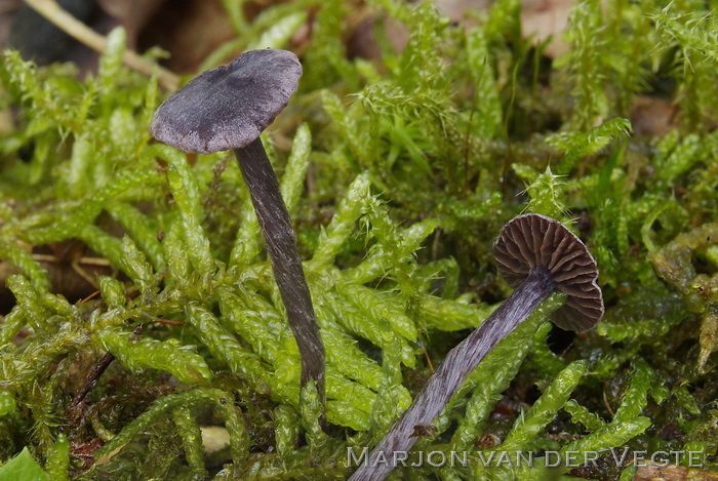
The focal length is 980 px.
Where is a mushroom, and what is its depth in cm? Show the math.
Pixel: (239, 131)
Opposite edges: (217, 67), (322, 396)
Size in the image = sqrt((322 - 217)^2 + (396 - 67)^2) = 345 px
Actual size ≈ 4.1 cm
Distance = focal length * actual size / size in the image = 980 * 4.1 / 345 = 11.6 cm
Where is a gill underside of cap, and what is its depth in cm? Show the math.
Pixel: (557, 261)
Opposite edges: (509, 222), (601, 316)
Size in the image = sqrt((601 - 509)^2 + (316 - 222)^2) = 132 px
Actual size ≈ 1.8 cm
Distance = focal length * actual size / size in the image = 980 * 1.8 / 132 = 13.4 cm
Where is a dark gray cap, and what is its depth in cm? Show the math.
Pixel: (229, 103)
Opposite edges: (158, 139), (301, 64)
Size in the image = sqrt((301 - 158)^2 + (139 - 64)^2) = 161 px
Actual size ≈ 1.9 cm
Distance = focal length * actual size / size in the image = 980 * 1.9 / 161 = 11.6 cm
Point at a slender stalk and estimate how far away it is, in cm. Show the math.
Pixel: (283, 258)
Opposite edges: (250, 144), (322, 400)
Size in the image = sqrt((322 - 250)^2 + (400 - 144)^2) = 266 px
Actual size ≈ 3.4 cm
Distance = focal length * actual size / size in the image = 980 * 3.4 / 266 = 12.5 cm
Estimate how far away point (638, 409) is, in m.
0.140
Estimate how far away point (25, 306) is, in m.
0.149
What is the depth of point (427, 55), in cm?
17.7
